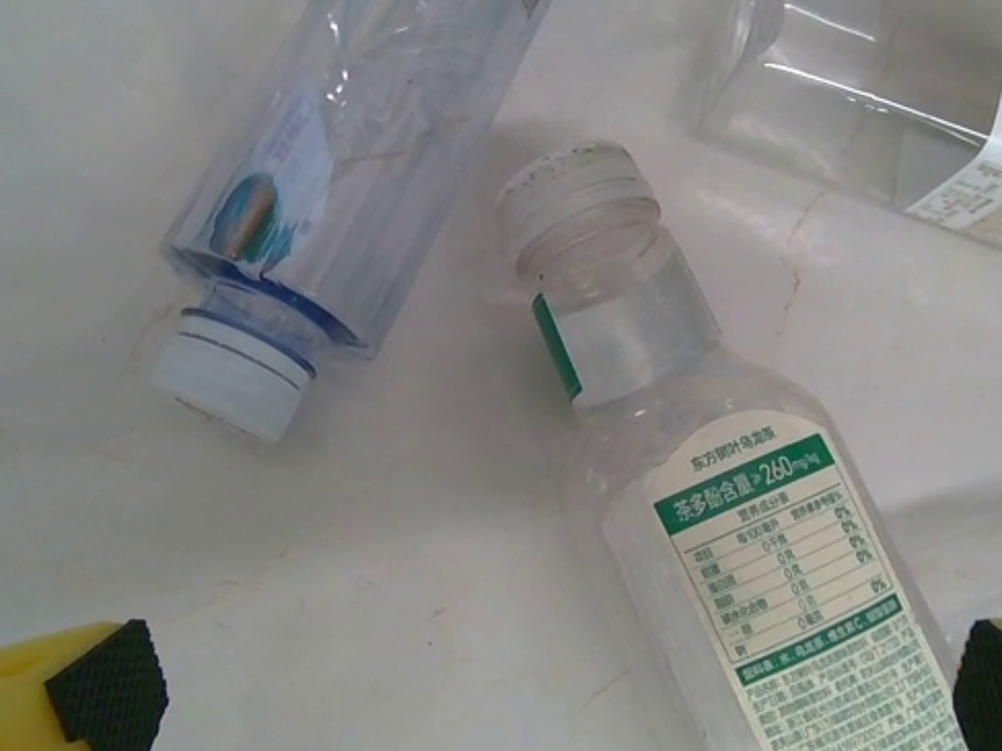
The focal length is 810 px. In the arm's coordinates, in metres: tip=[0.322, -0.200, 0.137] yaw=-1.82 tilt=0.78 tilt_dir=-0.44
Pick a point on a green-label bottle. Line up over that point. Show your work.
Green-label bottle: at (786, 651)
Going straight down, the gripper lands at: (469, 642)
Gap right in the image ≈ 0.056 m
Gap up in the image ≈ -0.001 m
Image right, in the arm's axes = (cos(yaw), sin(yaw)) = (cos(-1.82), sin(-1.82)) = (-0.247, -0.969)
Image up, in the arm's axes = (-sin(yaw), cos(yaw)) = (0.969, -0.247)
Move = gap right * image right + gap up * image up = 0.056 * (-0.247, -0.969) + (-0.001) * (0.969, -0.247) = (-0.015, -0.054) m
Target = tip + move = (0.322, -0.200) + (-0.015, -0.054) = (0.307, -0.254) m
Distance to move = sqrt((-0.015)^2 + (-0.054)^2) = 0.056 m
Already lined up (within 0.02 m)? 0.056 >= 0.02, so no
